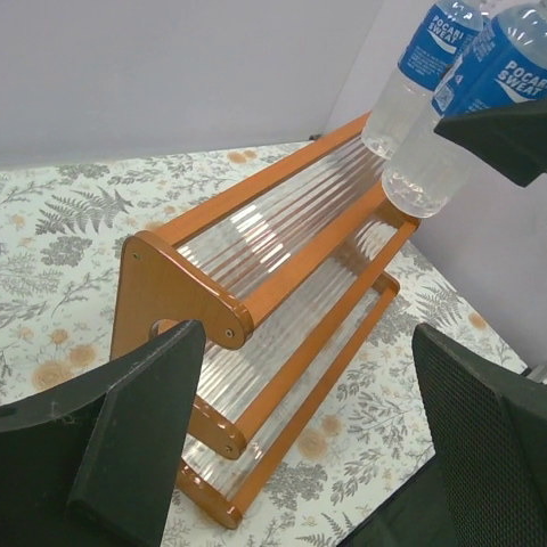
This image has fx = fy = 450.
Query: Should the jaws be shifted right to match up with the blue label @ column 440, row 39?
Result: yes
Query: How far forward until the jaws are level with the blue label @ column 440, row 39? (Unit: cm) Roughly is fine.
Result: The remaining forward travel before the fingers are even with the blue label @ column 440, row 39 is 39 cm.
